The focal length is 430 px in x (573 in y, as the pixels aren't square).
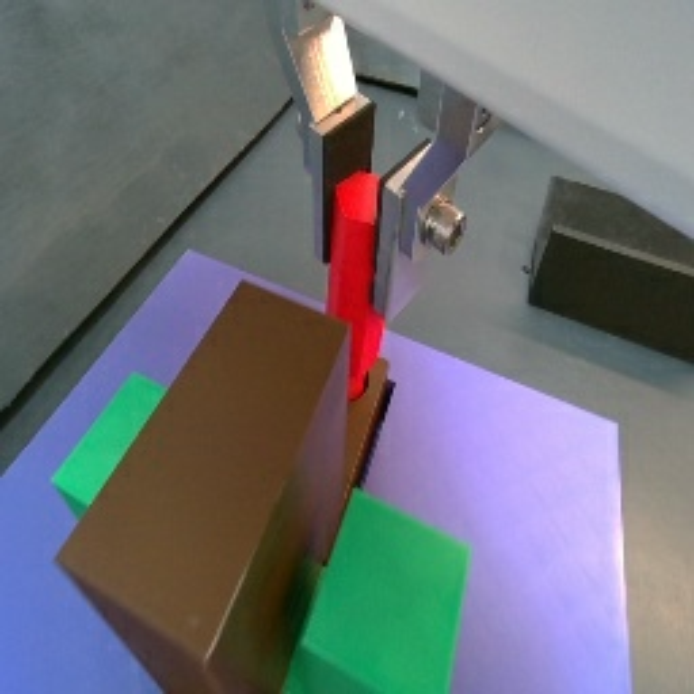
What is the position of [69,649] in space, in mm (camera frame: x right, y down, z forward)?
(-86, 72, 134)

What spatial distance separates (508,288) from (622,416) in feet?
0.329

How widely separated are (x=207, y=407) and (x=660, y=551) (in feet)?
0.780

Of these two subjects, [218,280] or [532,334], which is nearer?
[218,280]

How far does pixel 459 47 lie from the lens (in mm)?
64

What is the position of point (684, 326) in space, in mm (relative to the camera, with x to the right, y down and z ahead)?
(224, -11, 273)

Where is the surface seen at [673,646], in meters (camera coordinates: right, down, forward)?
(0.151, 0.100, 0.190)

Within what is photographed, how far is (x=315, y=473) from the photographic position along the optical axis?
102 mm

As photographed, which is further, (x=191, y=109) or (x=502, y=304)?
(x=191, y=109)

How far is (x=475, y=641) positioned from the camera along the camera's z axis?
139 mm

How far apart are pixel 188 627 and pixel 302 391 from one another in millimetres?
40

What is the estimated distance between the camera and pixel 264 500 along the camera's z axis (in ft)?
0.257

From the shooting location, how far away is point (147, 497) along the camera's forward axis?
78mm

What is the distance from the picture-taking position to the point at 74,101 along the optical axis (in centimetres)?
29.5

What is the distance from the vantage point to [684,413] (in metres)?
0.261

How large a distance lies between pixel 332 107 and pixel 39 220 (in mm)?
233

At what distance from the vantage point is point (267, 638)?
0.094 m

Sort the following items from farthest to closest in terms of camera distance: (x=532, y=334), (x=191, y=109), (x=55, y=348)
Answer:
(x=191, y=109), (x=532, y=334), (x=55, y=348)

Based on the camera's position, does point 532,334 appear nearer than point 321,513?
No

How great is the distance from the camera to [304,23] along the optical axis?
0.112 metres

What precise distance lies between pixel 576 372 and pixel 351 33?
40.7cm

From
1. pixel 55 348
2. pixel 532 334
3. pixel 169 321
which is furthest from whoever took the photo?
pixel 532 334

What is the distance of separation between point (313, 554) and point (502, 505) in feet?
0.277
